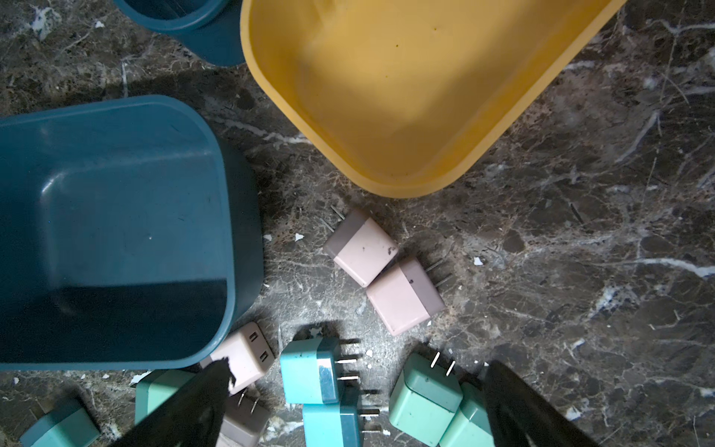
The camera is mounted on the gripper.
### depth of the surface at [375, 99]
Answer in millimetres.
~204 millimetres

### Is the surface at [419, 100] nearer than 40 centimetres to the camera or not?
yep

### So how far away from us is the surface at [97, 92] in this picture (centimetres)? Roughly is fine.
~24 centimetres

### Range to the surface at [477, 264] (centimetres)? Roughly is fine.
~20 centimetres

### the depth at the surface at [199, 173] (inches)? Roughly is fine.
~9 inches

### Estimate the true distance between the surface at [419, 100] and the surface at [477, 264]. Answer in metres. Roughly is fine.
~0.13 metres

